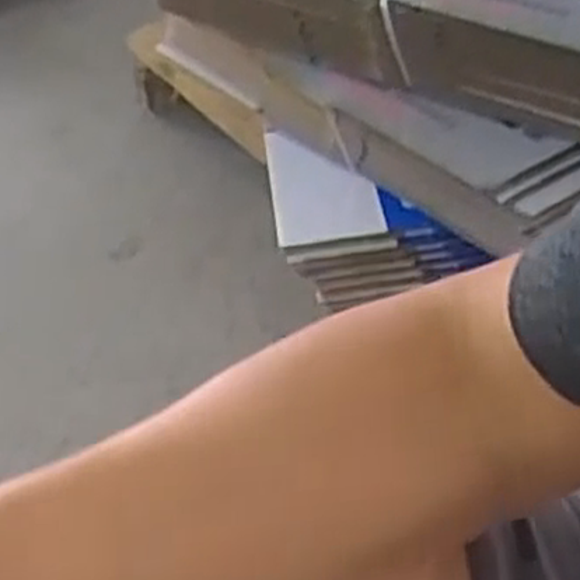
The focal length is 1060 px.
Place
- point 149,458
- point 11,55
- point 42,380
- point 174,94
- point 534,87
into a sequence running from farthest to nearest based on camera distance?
point 11,55, point 174,94, point 42,380, point 534,87, point 149,458

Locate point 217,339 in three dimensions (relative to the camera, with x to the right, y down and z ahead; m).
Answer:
(-0.090, 0.062, 1.331)

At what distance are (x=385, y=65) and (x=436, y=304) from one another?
2.080 feet

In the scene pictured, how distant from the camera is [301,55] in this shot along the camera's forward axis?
1.064 m

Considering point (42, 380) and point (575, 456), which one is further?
point (42, 380)

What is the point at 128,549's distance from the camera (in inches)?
14.59

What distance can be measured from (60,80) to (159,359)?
2.039 ft

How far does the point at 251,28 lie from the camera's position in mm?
1067

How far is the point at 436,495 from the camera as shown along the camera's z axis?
39.7cm

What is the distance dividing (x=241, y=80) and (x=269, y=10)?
106mm

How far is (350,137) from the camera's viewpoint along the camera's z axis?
1.040 meters

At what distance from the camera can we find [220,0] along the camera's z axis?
1.071 meters

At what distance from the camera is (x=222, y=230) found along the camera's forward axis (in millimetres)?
1347

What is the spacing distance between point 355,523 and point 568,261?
0.123 meters

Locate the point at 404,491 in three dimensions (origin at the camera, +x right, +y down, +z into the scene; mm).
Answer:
(42, 75, 392)

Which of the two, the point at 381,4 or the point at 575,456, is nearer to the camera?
the point at 575,456

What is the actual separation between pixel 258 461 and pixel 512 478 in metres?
0.101

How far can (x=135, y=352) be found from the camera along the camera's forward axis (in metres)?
1.301

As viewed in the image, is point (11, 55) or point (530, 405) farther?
point (11, 55)

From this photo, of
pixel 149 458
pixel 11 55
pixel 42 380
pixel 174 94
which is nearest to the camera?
pixel 149 458

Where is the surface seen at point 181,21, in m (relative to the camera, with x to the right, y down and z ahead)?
(-0.118, -0.292, 1.155)

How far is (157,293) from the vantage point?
1330 millimetres

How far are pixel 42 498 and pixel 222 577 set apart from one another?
0.070 m
